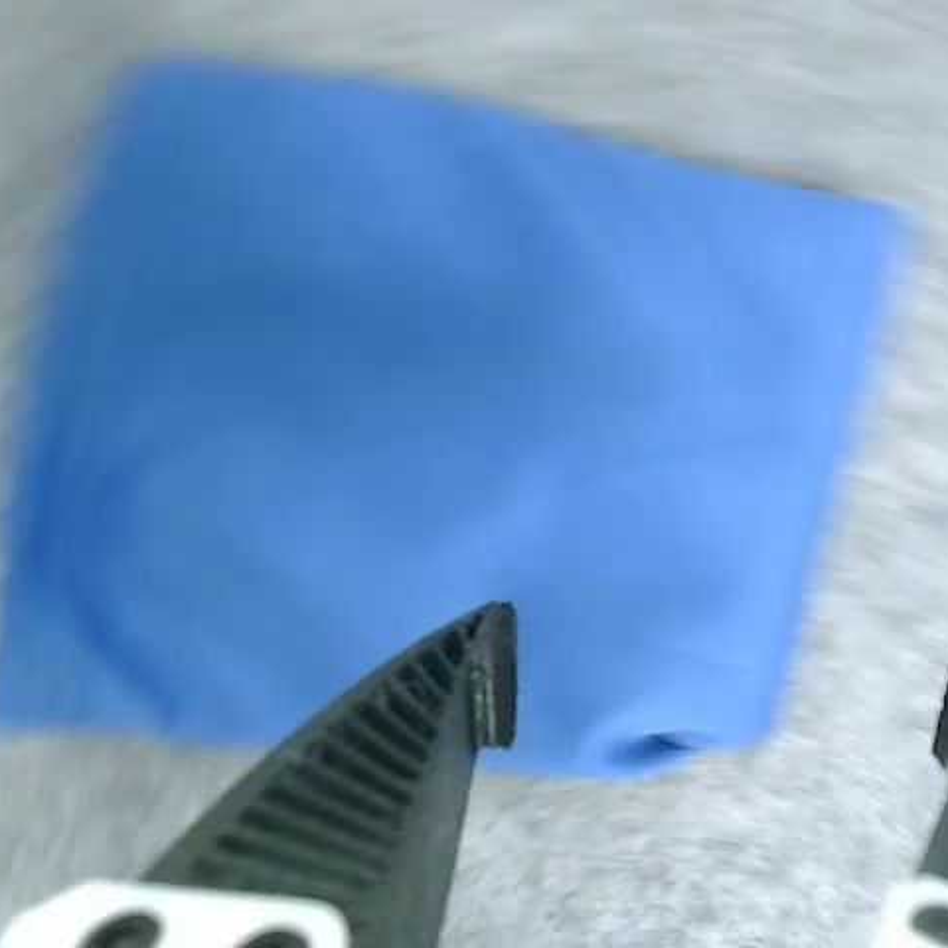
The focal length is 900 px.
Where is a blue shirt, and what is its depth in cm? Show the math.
Position in the image: (455, 394)
Edge pixels: (29, 379), (826, 512)
Size in the image = sqrt((826 - 29)**2 + (512 - 379)**2) = 808 px
Actual size ~ 20.1 cm
Distance from the camera = focal length * actual size / size in the image = 900 * 20.1 / 808 = 22.4 cm
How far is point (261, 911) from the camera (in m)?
0.073
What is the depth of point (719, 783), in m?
0.228
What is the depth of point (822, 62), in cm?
20.8
